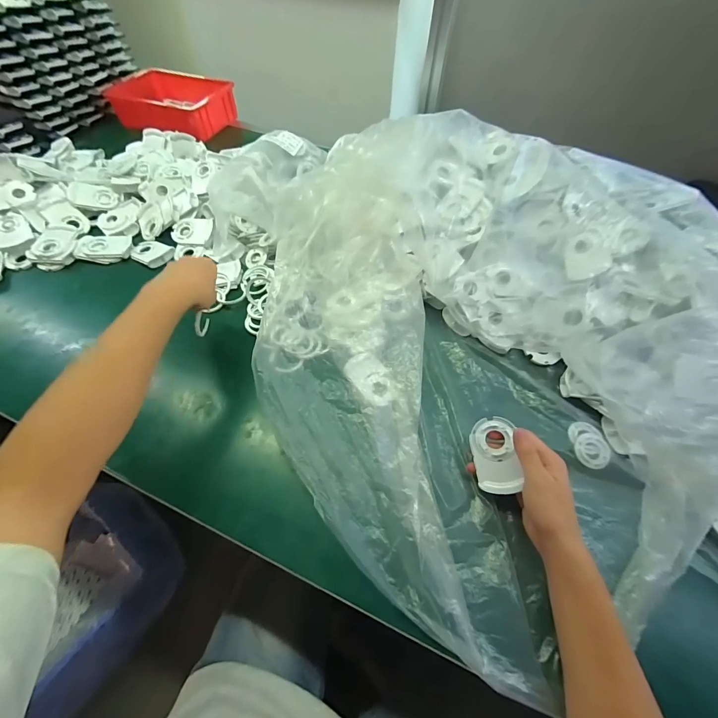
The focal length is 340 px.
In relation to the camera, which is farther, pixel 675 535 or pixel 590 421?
pixel 590 421

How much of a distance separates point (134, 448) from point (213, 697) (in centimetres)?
31.0

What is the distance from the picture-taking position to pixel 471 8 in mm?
1695

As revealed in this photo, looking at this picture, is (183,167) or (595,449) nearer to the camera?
(595,449)

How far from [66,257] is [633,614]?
3.223ft

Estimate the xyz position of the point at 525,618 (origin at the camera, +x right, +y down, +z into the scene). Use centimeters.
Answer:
(16.5, 25.6, 33.4)

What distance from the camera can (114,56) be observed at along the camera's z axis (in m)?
1.010

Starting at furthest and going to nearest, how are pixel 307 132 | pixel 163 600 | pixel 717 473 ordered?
pixel 307 132
pixel 163 600
pixel 717 473

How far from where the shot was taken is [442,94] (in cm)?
197.4

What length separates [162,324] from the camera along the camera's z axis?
0.353m

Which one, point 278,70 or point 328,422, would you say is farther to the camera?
point 278,70

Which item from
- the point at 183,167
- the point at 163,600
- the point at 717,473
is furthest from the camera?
the point at 163,600

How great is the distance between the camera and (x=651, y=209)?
50.9cm

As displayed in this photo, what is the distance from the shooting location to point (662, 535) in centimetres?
35.0

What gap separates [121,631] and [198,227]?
106.7cm

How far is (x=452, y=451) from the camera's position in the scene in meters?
0.443

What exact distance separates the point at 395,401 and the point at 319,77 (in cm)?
134.6

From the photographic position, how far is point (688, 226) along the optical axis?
0.499 metres

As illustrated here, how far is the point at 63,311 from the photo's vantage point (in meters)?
0.608

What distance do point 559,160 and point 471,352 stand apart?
1.299ft

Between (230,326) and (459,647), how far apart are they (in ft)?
1.617

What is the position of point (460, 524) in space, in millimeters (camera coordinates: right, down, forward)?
(118, 193, 393)

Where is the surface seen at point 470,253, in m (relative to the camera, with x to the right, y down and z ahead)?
(0.179, -0.169, 0.542)
